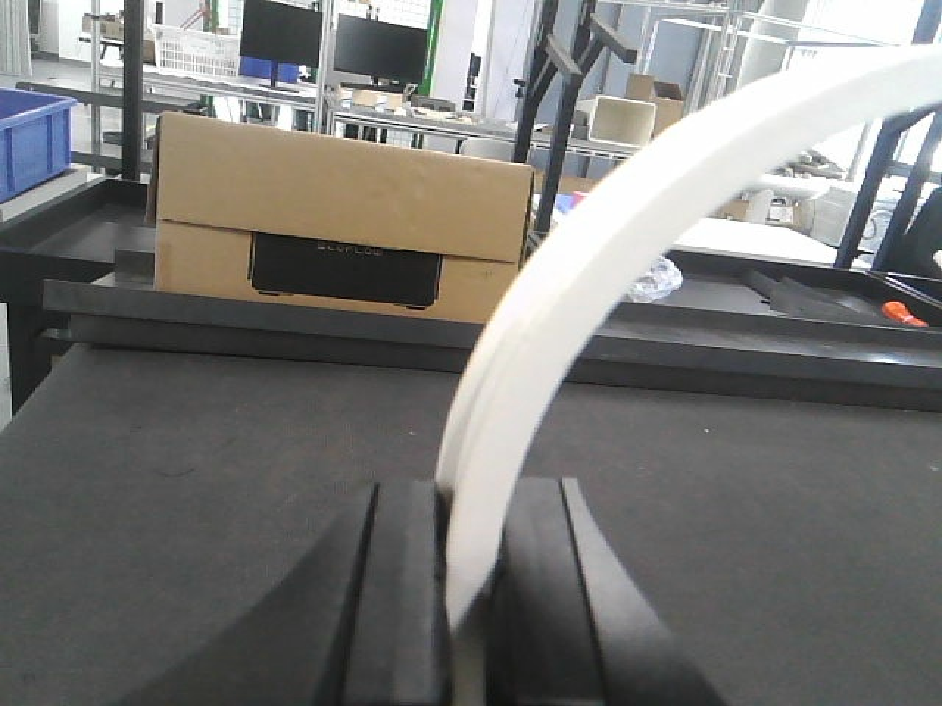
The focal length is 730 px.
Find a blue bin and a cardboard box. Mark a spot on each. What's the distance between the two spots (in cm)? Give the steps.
Blue bin: pixel (30, 140), depth: about 142.4 cm
Cardboard box: pixel (340, 222), depth: about 90.0 cm
Difference across the image: about 71.8 cm
Depth difference = 142.4 - 90.0 = 52.4 cm
Straight-line distance = sqrt(difference across the image^2 + depth difference^2) = sqrt(71.8^2 + 52.4^2) = 88.9 cm
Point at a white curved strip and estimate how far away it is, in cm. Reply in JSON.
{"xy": [589, 250], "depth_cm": 8.5}
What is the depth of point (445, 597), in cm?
8.4
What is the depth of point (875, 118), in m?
0.086
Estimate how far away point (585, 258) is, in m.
0.084
